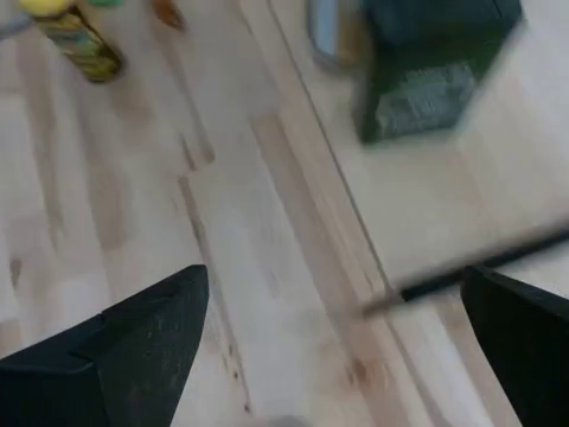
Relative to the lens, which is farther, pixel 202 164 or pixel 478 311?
pixel 202 164

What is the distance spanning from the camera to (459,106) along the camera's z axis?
0.188 meters

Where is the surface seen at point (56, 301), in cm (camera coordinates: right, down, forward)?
(-21.0, 8.2, 36.0)

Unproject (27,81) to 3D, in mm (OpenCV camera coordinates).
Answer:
(-289, -149, 443)

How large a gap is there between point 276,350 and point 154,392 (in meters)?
0.265

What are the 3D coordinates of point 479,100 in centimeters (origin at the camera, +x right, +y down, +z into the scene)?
(11.5, -6.7, 22.0)

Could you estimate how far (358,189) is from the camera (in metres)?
0.212

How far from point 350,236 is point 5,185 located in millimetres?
355

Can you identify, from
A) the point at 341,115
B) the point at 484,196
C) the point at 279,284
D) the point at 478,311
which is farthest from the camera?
the point at 279,284

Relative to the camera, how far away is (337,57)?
0.222m

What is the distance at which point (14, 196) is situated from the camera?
39.9 cm

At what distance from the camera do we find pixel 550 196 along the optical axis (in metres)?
0.199

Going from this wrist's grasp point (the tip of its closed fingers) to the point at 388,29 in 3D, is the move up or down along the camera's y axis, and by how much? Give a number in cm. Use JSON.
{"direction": "up", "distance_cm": 8.9}

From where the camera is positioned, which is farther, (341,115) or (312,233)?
(312,233)

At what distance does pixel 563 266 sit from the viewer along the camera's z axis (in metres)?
0.324

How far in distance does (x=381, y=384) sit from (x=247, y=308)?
13.0cm

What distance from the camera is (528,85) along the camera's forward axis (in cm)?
21.9

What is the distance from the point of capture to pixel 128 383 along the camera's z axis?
68mm

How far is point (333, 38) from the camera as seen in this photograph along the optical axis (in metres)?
0.208

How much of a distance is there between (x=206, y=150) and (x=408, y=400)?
29.4 cm

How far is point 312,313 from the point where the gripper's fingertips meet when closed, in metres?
0.236

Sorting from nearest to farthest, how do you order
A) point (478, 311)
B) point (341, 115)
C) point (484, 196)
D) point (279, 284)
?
1. point (478, 311)
2. point (484, 196)
3. point (341, 115)
4. point (279, 284)

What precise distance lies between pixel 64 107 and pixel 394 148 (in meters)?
0.377

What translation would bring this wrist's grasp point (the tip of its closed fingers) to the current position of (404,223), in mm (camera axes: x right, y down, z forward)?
(49, -14, 94)

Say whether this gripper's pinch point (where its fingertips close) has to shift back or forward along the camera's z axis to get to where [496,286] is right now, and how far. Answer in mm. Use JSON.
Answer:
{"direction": "back", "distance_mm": 21}

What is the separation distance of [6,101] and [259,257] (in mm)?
340

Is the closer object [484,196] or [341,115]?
[484,196]
